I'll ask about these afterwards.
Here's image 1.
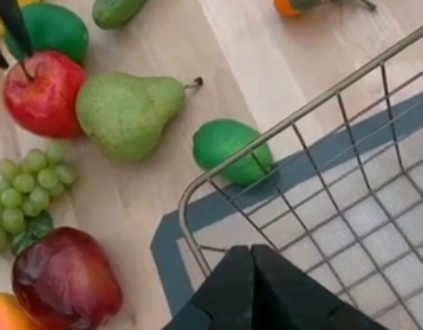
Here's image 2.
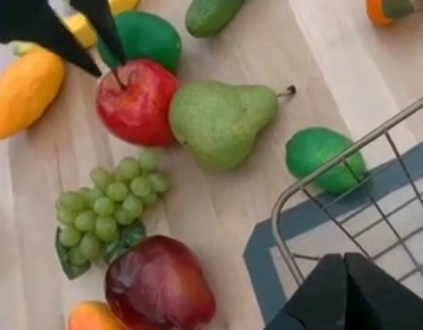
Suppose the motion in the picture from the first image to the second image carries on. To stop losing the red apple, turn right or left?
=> right
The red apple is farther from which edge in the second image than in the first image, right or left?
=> left
